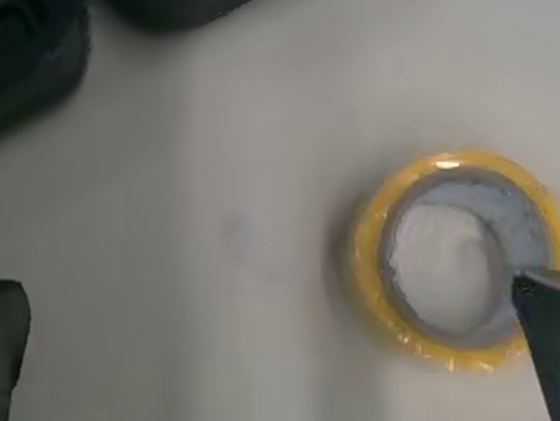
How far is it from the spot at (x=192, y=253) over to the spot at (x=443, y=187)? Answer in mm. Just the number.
56
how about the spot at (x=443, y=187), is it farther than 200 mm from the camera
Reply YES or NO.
NO
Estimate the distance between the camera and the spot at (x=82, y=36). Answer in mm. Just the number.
145
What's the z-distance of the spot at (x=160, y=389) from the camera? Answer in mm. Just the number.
144
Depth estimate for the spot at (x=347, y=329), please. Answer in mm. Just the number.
151
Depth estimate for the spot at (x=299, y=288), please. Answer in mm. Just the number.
153
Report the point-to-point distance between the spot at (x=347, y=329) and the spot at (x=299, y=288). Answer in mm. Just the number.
13
